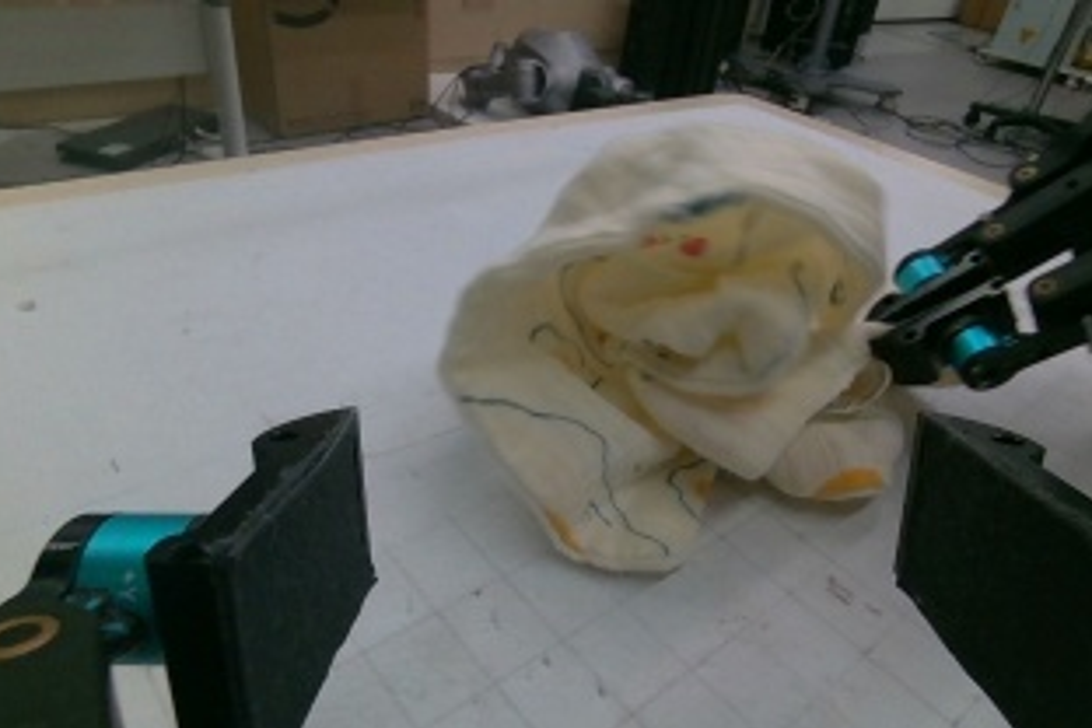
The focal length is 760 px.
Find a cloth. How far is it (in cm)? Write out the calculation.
Pixel: (677, 351)
Edge pixels: (468, 419), (883, 269)
Apparent size = sqrt((883 - 468)^2 + (419 - 269)^2) = 441 px
True size ≈ 11.6 cm
Distance from the camera = focal length * true size / apparent size = 760 * 11.6 / 441 = 20.0 cm
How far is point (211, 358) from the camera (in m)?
0.26
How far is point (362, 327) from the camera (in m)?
0.28
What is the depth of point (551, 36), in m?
2.45
